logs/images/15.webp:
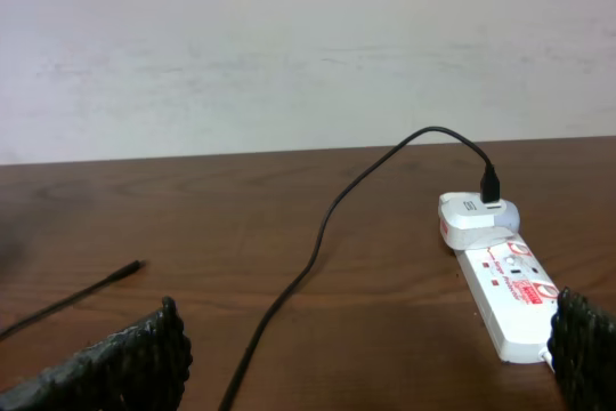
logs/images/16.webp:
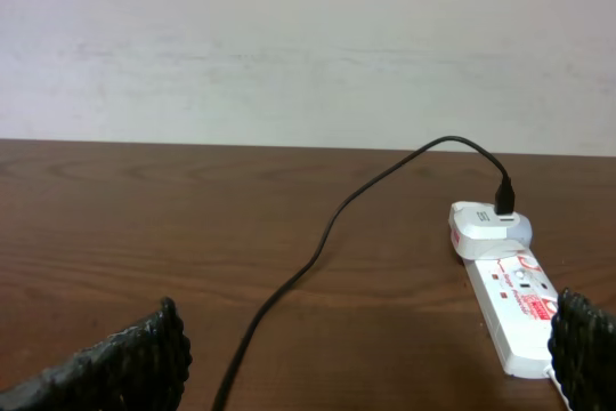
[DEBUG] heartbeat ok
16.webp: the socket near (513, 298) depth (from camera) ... 0.300 m
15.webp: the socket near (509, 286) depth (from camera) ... 0.299 m
